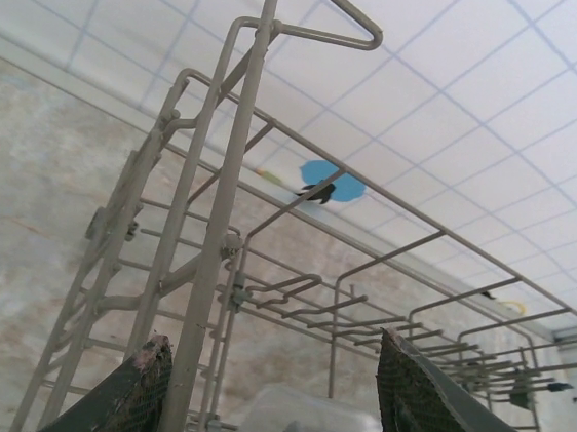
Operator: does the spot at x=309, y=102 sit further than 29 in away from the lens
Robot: No
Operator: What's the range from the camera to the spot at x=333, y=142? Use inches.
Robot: 17.5
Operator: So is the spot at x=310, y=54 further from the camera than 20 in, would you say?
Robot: No
